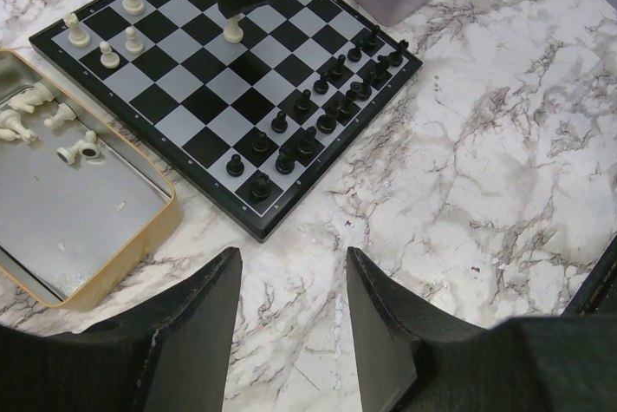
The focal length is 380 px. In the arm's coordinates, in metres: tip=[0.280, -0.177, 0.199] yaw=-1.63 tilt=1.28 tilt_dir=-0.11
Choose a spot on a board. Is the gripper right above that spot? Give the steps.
Board: pixel (198, 93)
Going straight down, the gripper lands at: (260, 316)
Offset right in the image ~ -0.070 m
Offset up in the image ~ 0.200 m
Image right, in the arm's axes = (cos(yaw), sin(yaw)) = (cos(-1.63), sin(-1.63)) = (-0.059, -0.998)
Image up, in the arm's axes = (-sin(yaw), cos(yaw)) = (0.998, -0.059)
Move = offset right * image right + offset up * image up = -0.070 * (-0.059, -0.998) + 0.200 * (0.998, -0.059) = (0.204, 0.058) m
New position = tip + move = (0.280, -0.177) + (0.204, 0.058) = (0.484, -0.119) m
Length of the move = sqrt(0.204**2 + 0.058**2) = 0.212 m
Lined up (within 0.02 m)? 0.212 >= 0.02, so no
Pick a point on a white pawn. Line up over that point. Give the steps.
White pawn: pixel (109, 58)
Going straight down, the gripper lands at: (260, 316)
Offset right in the image ~ -0.151 m
Offset up in the image ~ 0.220 m
Image right, in the arm's axes = (cos(yaw), sin(yaw)) = (cos(-1.63), sin(-1.63)) = (-0.059, -0.998)
Image up, in the arm's axes = (-sin(yaw), cos(yaw)) = (0.998, -0.059)
Move = offset right * image right + offset up * image up = -0.151 * (-0.059, -0.998) + 0.220 * (0.998, -0.059) = (0.228, 0.138) m
New position = tip + move = (0.280, -0.177) + (0.228, 0.138) = (0.508, -0.039) m
Length of the move = sqrt(0.228**2 + 0.138**2) = 0.267 m
Lined up before the move (within 0.02 m)? 0.267 >= 0.02, so no
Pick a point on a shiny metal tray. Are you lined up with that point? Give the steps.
Shiny metal tray: pixel (54, 217)
Going straight down, the gripper lands at: (260, 316)
Offset right in the image ~ -0.173 m
Offset up in the image ~ 0.073 m
Image right, in the arm's axes = (cos(yaw), sin(yaw)) = (cos(-1.63), sin(-1.63)) = (-0.059, -0.998)
Image up, in the arm's axes = (-sin(yaw), cos(yaw)) = (0.998, -0.059)
Move = offset right * image right + offset up * image up = -0.173 * (-0.059, -0.998) + 0.073 * (0.998, -0.059) = (0.083, 0.168) m
New position = tip + move = (0.280, -0.177) + (0.083, 0.168) = (0.363, -0.009) m
Length of the move = sqrt(0.083**2 + 0.168**2) = 0.187 m
Lined up (within 0.02 m)? 0.187 >= 0.02, so no
